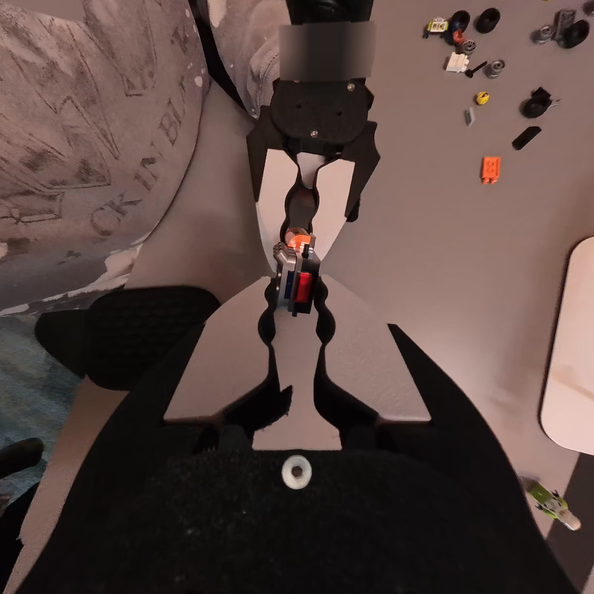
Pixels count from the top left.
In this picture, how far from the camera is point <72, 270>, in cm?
Point <72, 270> sits about 26.8 cm away.

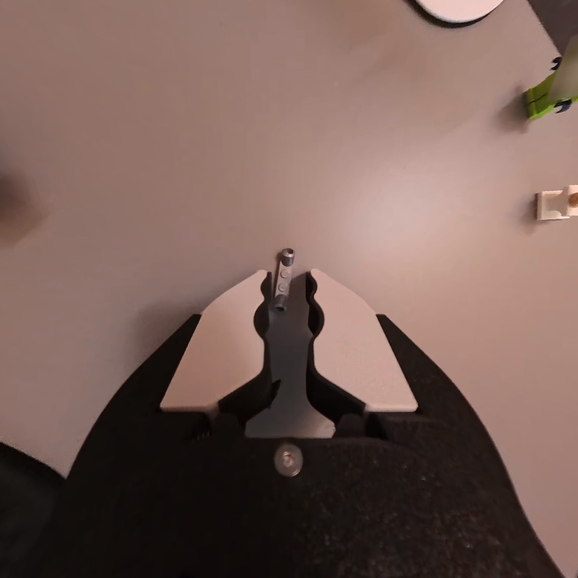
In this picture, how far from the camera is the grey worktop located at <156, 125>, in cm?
The grey worktop located at <156, 125> sits about 14.3 cm away.

